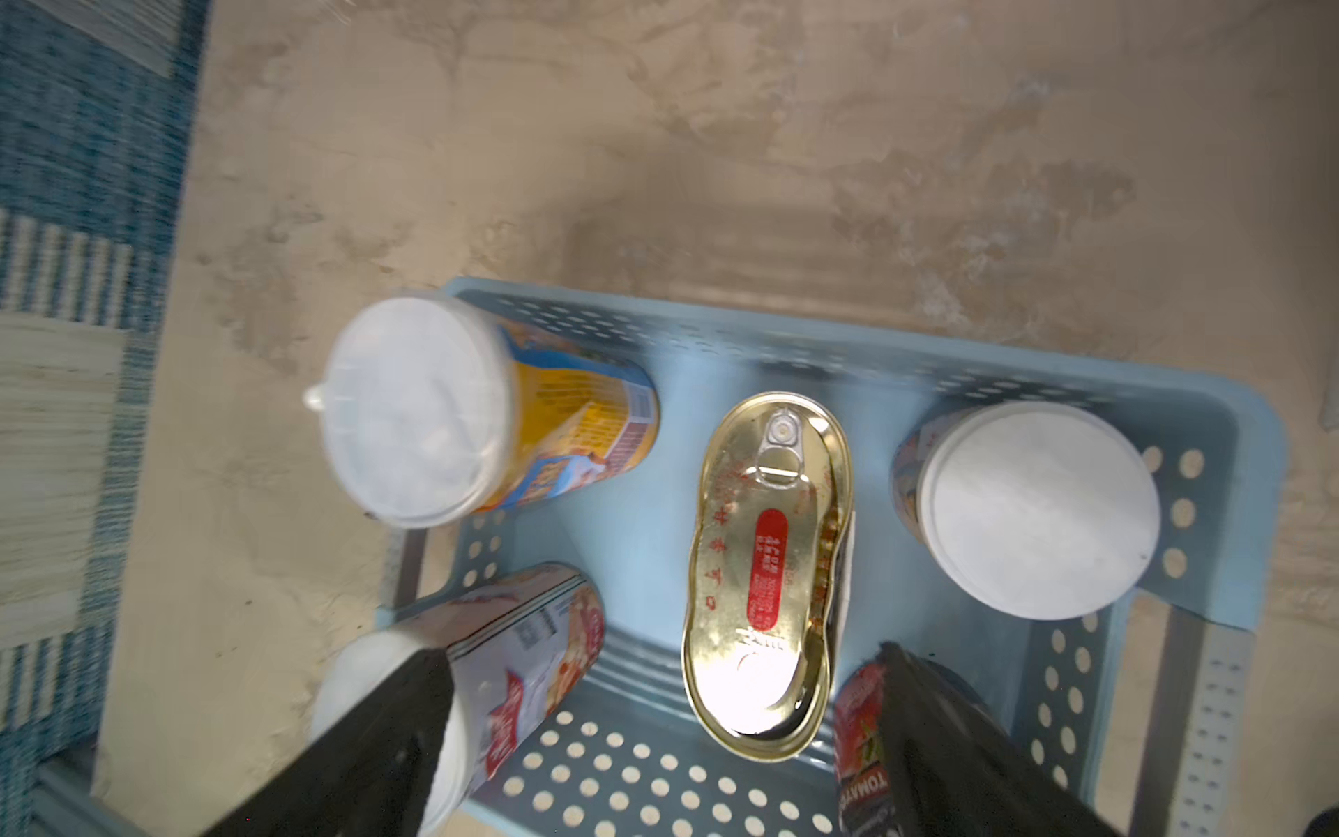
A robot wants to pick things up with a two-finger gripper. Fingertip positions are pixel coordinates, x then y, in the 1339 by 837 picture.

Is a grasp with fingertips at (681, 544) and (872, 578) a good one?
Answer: Yes

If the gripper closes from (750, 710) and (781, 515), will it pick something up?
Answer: No

